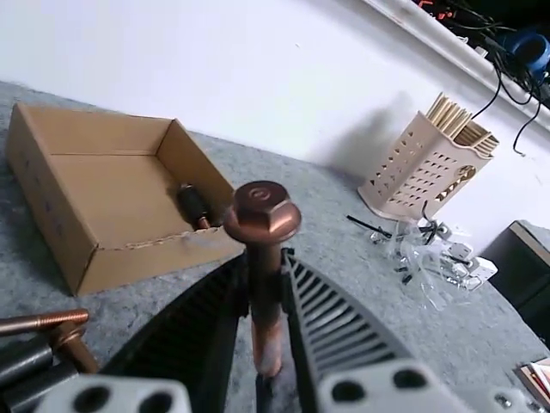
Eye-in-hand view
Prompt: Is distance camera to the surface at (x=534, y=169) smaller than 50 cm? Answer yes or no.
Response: no

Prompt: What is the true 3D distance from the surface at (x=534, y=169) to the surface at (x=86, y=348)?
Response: approx. 1128 mm

